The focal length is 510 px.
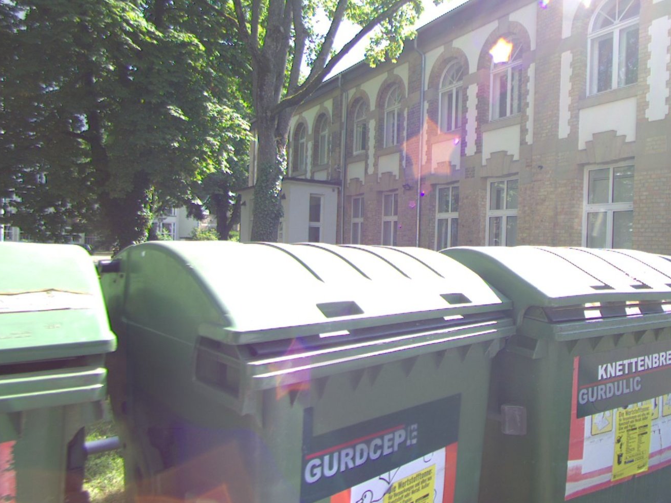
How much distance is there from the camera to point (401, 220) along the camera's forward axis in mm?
15730

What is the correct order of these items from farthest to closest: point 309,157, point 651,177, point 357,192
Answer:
point 309,157 → point 357,192 → point 651,177

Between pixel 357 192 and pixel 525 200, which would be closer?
pixel 525 200

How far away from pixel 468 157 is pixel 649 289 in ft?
38.3

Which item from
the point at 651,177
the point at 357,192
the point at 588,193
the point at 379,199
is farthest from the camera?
the point at 357,192

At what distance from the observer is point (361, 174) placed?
59.7ft

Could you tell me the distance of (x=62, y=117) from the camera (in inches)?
626

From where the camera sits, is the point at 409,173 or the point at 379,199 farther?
the point at 379,199

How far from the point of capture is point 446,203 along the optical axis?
14356 millimetres

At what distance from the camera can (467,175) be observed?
13.3m

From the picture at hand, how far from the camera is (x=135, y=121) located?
526 inches

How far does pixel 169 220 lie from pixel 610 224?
6402cm

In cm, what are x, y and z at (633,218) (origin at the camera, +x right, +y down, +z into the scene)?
(576, -61, 926)

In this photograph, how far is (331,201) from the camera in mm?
19564

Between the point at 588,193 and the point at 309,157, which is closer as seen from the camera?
the point at 588,193

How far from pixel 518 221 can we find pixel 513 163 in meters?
1.37

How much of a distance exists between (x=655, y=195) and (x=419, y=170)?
720 cm

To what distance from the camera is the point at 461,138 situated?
13535mm

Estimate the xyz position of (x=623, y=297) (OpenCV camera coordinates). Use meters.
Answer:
(1.25, 0.19, 2.09)

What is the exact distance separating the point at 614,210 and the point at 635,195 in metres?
1.17

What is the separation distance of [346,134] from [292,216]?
3.62m

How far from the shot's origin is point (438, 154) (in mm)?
14462

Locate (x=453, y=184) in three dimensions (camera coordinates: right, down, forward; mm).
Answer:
(3525, -1917, 14762)
